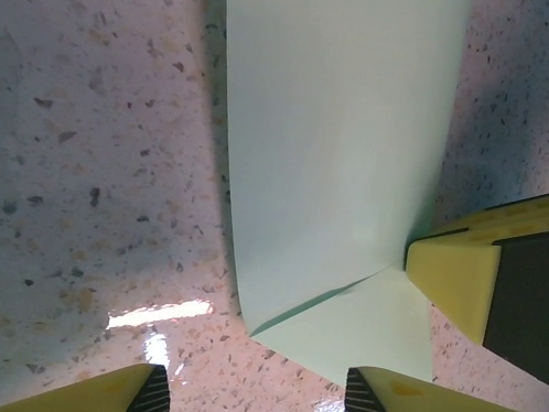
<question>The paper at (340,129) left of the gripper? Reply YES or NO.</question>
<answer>NO</answer>
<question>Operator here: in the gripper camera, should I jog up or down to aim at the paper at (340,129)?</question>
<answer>up</answer>
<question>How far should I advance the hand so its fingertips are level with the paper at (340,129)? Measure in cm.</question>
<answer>6.6 centimetres</answer>
